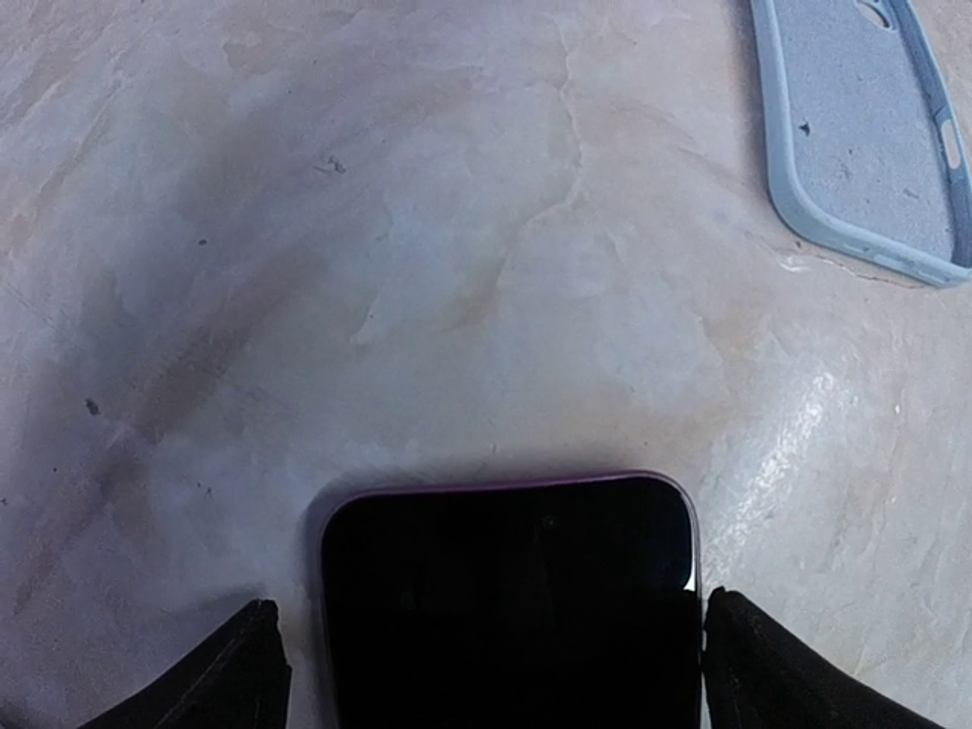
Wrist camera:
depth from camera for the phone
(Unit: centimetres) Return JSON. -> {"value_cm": 9}
